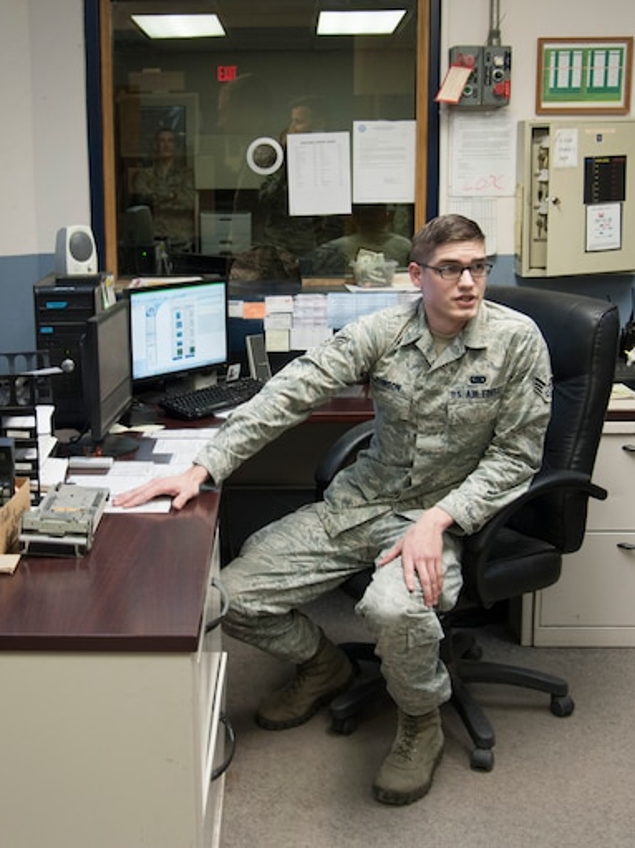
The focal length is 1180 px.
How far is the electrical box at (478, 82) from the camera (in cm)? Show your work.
Edges: (479, 45), (479, 110)
Actual span ≈ 19.7 cm
Apparent span = 110 − 45 = 65 px
Depth = focal length × actual span ÷ apparent span = 1180 × 19.7 ÷ 65 = 357.6 cm
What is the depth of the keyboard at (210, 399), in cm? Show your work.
Edges: (160, 409), (263, 385)
Actual span ≈ 29.6 cm
Apparent span = √((263 − 160)² + (409 − 385)²) = 106 px
Depth = focal length × actual span ÷ apparent span = 1180 × 29.6 ÷ 106 = 329.5 cm
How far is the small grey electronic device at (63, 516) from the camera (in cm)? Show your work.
Edges: (22, 519), (101, 519)
Actual span ≈ 14.2 cm
Apparent span = 101 − 22 = 79 px
Depth = focal length × actual span ÷ apparent span = 1180 × 14.2 ÷ 79 = 212.1 cm
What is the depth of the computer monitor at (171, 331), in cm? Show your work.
Edges: (177, 283), (177, 375)
Actual span ≈ 27.0 cm
Apparent span = 375 − 283 = 92 px
Depth = focal length × actual span ÷ apparent span = 1180 × 27.0 ÷ 92 = 346.3 cm
